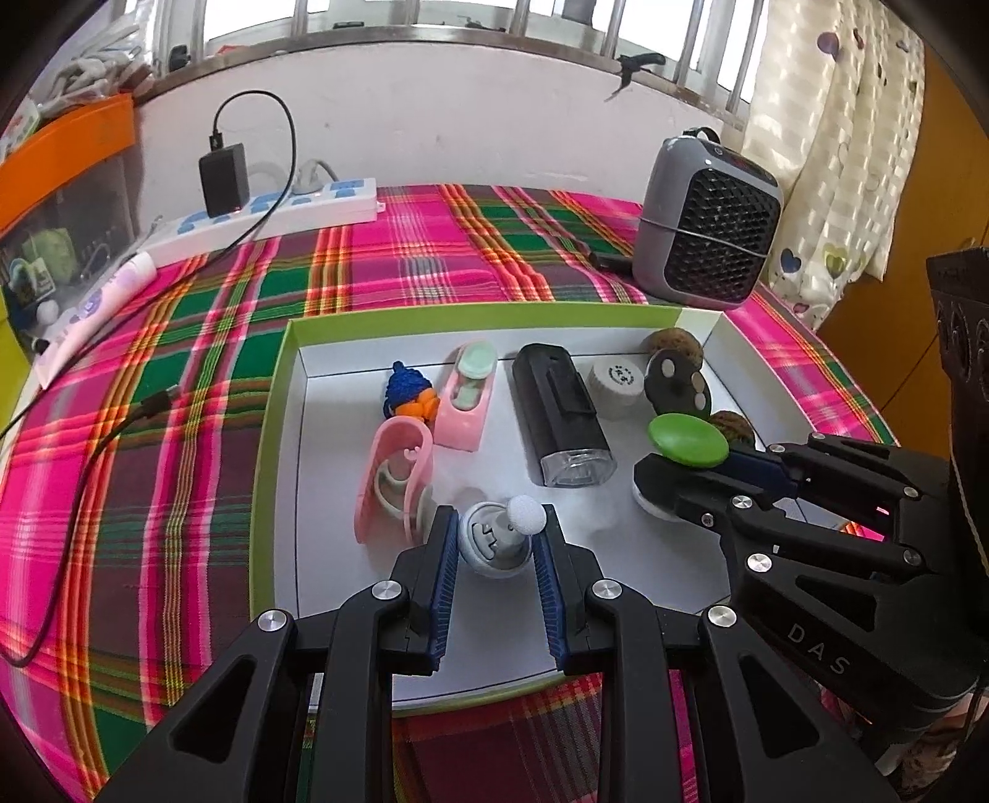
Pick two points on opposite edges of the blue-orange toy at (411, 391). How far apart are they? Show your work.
Real span ≈ 2.1 cm
Endpoints: (385, 388), (437, 395)
Span in the image = √((437 - 385)² + (395 - 388)²) = 52 px
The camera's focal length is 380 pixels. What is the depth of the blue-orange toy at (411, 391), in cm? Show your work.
Depth = focal length · real span / span in the image = 380 · 2.1 / 52 = 15.3 cm
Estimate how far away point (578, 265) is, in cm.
28.3
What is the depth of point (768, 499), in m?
0.10
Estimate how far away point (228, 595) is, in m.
0.10
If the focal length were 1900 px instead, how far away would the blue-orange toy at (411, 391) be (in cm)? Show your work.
Depth = focal length · real span / span in the image = 1900 · 2.1 / 52 = 76.7 cm
